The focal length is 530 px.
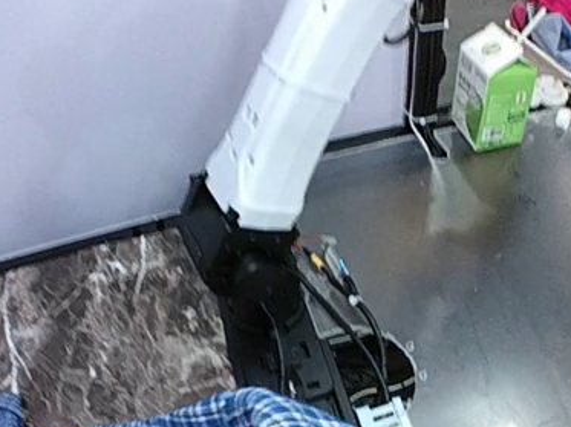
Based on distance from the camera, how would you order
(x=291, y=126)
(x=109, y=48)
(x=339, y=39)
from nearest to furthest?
(x=339, y=39)
(x=291, y=126)
(x=109, y=48)

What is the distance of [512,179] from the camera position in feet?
1.907

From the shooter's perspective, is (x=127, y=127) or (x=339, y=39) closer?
(x=339, y=39)

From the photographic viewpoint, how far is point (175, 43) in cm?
50.7

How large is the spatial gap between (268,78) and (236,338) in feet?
0.786

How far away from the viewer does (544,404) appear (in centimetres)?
38.9

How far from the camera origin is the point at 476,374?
41.7 cm

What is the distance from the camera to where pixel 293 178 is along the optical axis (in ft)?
1.134

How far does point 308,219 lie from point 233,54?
19.3 centimetres

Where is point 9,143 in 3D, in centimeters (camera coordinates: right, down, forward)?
(-30.0, -8.1, 51.7)

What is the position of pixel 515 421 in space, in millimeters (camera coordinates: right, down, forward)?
(192, 168, 382)

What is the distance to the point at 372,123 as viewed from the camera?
2.096 ft

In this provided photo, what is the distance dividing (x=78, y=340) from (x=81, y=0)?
0.329 m

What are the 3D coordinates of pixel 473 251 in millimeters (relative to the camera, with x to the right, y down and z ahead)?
(192, 37, 511)

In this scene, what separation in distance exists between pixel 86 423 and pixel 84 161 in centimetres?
29.3

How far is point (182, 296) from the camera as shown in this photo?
19.82 inches

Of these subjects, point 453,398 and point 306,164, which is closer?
point 306,164

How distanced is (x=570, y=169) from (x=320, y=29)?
0.450 m

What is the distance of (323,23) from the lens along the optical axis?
11.33 inches

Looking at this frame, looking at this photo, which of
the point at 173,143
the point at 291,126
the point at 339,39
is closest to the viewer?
the point at 339,39

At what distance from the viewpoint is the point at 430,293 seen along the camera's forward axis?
481mm

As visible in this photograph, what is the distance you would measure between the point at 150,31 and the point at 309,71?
0.845 ft

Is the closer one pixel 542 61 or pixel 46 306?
pixel 46 306
